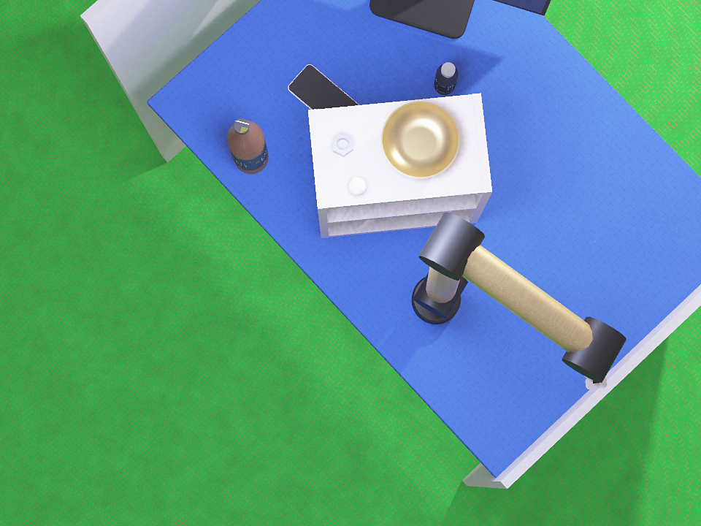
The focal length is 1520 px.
Q: What's the minimum gripper opening that fits around the bowl located at x=420, y=139? Use a full sentence.
A: The physical width of the bowl located at x=420, y=139 comes out to 0.15 meters.
Q: Work out how far the bottle located at x=247, y=146 is from the camera's viewpoint. Use a full sentence.
A: By my estimate, the bottle located at x=247, y=146 is 3.10 meters from the camera.
Q: Estimate depth: the bowl located at x=420, y=139. Use a full sentence.
A: In camera coordinates, the bowl located at x=420, y=139 has a depth of 2.95 meters.
Q: Could you estimate how far the phone located at x=318, y=90 is from the camera? Use a full sentence.
A: In this image, the depth of the phone located at x=318, y=90 is roughly 3.33 meters.
